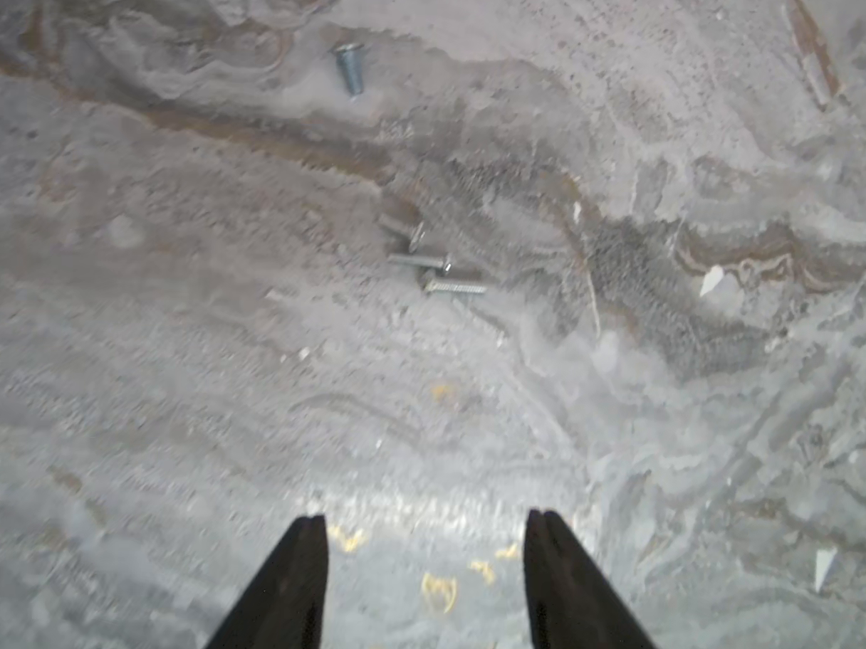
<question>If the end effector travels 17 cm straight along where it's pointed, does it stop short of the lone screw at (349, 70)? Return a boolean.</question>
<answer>false</answer>
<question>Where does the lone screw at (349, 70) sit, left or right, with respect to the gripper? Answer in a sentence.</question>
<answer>Relative to my fingers, the lone screw at (349, 70) is on my left.</answer>
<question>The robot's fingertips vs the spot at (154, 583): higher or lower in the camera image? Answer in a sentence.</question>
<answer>The robot's fingertips are higher in the camera image.</answer>
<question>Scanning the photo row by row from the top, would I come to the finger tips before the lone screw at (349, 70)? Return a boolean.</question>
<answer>False.</answer>
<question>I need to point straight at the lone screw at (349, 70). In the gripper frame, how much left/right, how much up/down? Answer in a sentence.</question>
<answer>Aligning the claw with the lone screw at (349, 70) in the gripper's own frame takes 2.5 cm to the left and 6.9 cm up.</answer>
